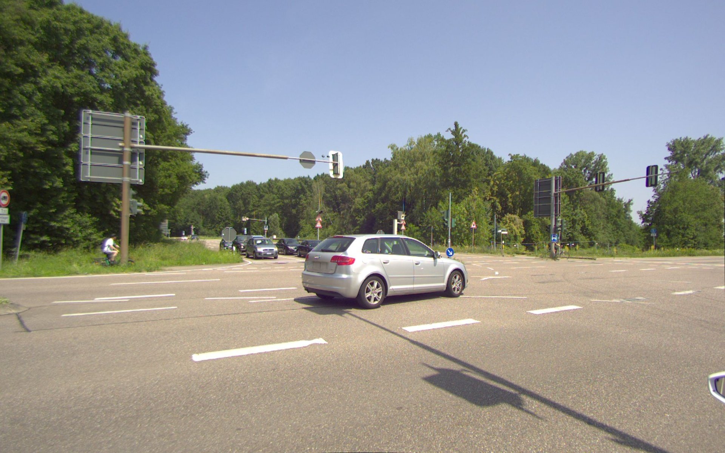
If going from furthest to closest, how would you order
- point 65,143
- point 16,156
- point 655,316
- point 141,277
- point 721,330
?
1. point 65,143
2. point 16,156
3. point 141,277
4. point 655,316
5. point 721,330

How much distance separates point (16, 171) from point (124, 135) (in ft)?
33.9

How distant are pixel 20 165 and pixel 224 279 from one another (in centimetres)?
1652

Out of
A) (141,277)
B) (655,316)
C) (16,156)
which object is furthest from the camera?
(16,156)

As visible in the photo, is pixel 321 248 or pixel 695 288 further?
pixel 695 288

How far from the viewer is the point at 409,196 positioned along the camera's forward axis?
2962 inches

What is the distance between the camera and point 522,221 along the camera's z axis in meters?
74.7

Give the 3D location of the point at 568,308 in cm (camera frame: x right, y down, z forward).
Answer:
(396, 148, 723)

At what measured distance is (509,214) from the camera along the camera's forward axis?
68735 millimetres

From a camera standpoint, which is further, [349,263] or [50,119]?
[50,119]

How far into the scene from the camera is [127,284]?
34.3 ft

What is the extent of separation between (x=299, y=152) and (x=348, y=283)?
14544mm

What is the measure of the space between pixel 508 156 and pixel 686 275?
65.6m

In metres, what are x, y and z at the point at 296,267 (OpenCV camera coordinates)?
(-1.33, 0.71, 7.13)

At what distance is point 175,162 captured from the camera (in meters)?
32.3

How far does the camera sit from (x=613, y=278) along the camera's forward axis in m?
13.0

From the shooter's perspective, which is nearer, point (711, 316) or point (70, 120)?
point (711, 316)

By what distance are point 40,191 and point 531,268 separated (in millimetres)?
29934

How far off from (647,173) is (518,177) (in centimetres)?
5256

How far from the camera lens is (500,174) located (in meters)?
75.0

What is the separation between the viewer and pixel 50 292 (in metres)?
8.74

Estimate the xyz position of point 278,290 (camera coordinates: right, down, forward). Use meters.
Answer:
(-2.16, 1.46, 9.31)

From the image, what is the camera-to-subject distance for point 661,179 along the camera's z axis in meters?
69.8
